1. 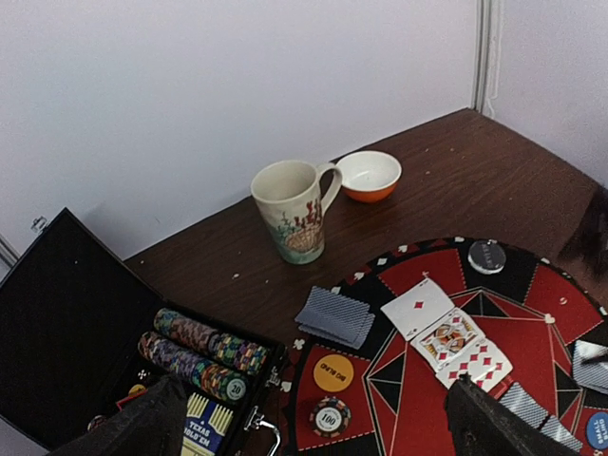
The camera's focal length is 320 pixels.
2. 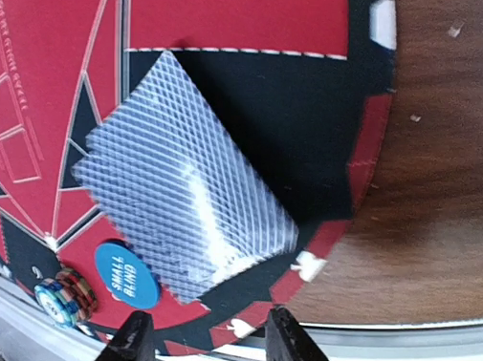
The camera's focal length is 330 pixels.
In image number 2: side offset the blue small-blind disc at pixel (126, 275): left: 5 centimetres
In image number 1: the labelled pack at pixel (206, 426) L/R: left
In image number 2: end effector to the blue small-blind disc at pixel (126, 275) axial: 7 centimetres
